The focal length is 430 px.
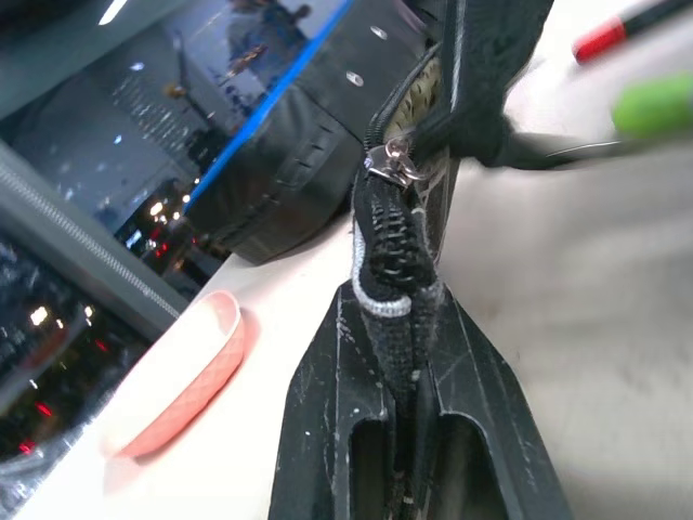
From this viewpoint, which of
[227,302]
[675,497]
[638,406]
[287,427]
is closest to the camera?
[287,427]

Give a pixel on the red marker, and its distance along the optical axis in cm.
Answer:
[606,34], 31.0 cm

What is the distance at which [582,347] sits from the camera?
0.504 ft

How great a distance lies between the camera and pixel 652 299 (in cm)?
14.8

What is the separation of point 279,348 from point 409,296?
0.924ft

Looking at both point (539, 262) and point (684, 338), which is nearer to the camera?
point (684, 338)

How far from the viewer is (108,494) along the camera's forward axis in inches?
13.87

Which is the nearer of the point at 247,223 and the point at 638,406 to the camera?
the point at 638,406

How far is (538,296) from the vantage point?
185mm

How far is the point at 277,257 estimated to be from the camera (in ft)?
1.68

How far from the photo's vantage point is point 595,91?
28.4 cm

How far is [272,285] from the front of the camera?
0.45 m

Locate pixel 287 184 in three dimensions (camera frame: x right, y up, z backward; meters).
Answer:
(-0.052, 0.069, -0.389)

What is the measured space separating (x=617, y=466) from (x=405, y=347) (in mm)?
98

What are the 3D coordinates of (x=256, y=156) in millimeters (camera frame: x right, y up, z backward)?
(-77, 91, -373)

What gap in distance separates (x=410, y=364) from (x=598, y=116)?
0.865ft

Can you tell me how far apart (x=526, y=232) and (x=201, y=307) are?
322mm

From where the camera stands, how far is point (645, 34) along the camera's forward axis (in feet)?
0.97
